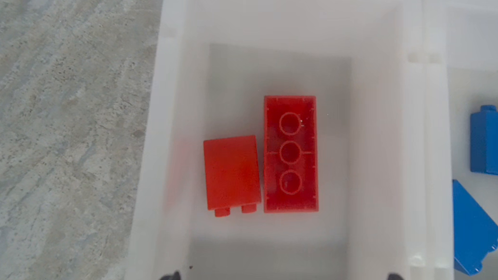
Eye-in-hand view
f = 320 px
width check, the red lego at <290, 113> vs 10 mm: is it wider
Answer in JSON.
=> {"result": true}
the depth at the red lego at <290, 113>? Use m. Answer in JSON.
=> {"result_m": 0.19}
